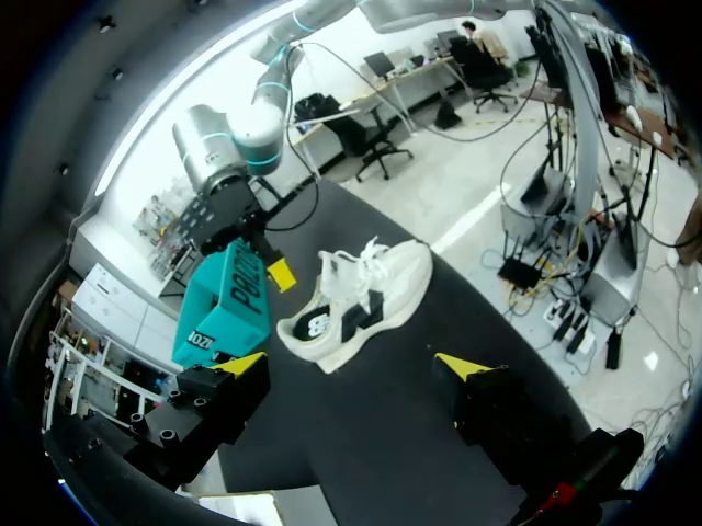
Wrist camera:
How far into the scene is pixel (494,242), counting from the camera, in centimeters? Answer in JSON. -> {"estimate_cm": 106}
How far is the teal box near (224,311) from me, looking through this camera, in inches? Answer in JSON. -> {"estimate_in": 18}
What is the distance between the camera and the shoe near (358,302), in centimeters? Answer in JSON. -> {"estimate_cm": 34}
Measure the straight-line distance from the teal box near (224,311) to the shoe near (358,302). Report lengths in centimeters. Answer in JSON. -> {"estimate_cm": 31}
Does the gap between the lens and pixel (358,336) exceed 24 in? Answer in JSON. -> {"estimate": false}
